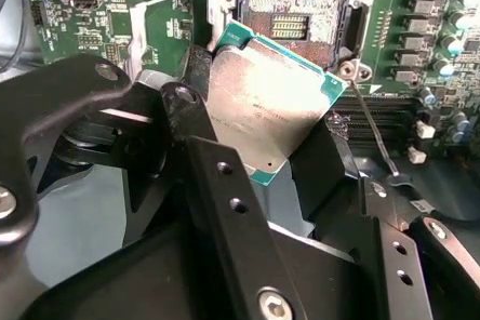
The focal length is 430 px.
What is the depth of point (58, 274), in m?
0.210
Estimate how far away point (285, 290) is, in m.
0.067
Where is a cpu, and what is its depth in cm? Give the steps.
Pixel: (270, 101)
Endpoints: (213, 58), (306, 135)
Size in the image = √((306 - 213)² + (135 - 58)²) = 121 px
Actual size ≈ 4.2 cm
Distance = focal length · actual size / size in the image = 430 · 4.2 / 121 = 14.9 cm
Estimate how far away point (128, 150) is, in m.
0.116
